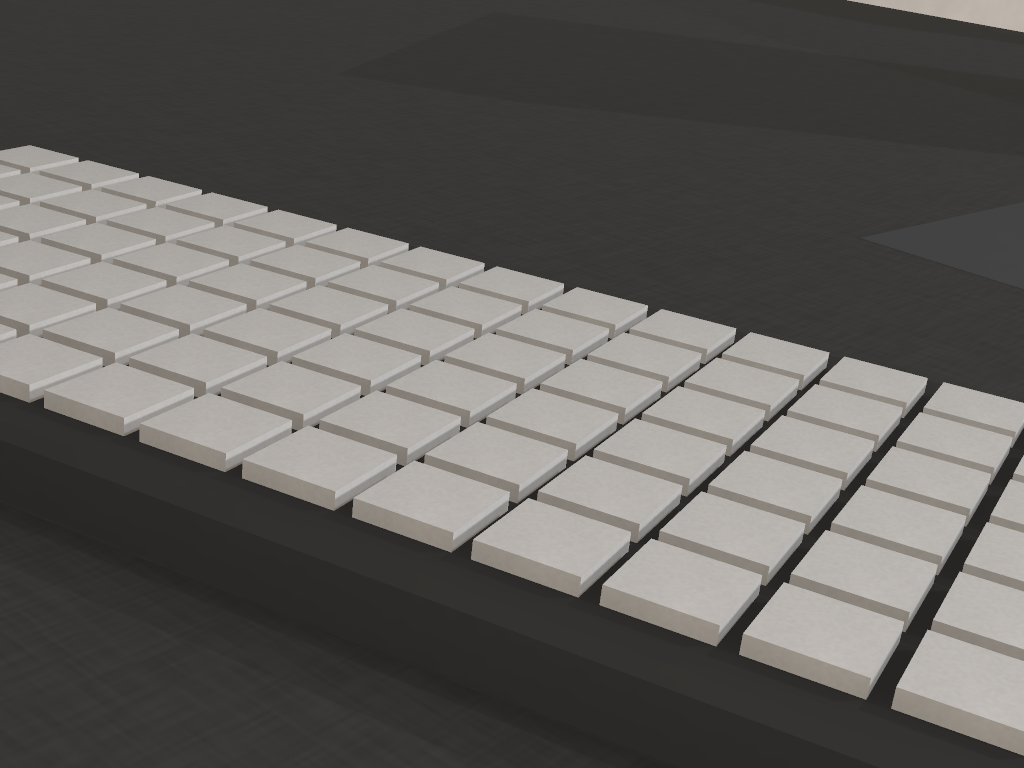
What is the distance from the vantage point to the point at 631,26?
2.713ft

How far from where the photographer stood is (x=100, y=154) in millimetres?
431

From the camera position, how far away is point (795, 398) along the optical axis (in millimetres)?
264

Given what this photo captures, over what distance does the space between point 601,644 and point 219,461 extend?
6.6 centimetres

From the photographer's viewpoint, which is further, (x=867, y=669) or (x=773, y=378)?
(x=773, y=378)

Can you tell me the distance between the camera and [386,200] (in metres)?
0.42

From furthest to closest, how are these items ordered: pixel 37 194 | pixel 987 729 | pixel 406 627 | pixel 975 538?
pixel 37 194, pixel 975 538, pixel 406 627, pixel 987 729

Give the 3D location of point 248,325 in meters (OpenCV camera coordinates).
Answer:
(-0.047, -0.010, 0.260)

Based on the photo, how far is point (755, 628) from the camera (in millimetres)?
180

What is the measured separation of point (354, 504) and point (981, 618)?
0.08m

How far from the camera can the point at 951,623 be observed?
18.6 cm

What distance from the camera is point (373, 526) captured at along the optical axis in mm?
201

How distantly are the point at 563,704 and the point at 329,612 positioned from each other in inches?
1.39

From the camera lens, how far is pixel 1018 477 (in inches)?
9.22

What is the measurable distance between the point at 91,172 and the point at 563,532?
19.5 centimetres

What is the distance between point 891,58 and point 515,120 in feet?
1.17

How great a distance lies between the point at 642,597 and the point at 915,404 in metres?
0.10

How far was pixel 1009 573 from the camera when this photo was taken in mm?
201

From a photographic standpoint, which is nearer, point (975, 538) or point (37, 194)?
point (975, 538)

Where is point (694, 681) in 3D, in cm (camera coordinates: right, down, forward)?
(2.2, 3.5, 17.4)

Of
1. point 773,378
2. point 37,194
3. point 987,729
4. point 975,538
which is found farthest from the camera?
point 37,194

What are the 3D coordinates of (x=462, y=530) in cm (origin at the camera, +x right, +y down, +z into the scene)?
(-0.7, 2.0, 19.7)

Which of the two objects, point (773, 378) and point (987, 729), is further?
point (773, 378)
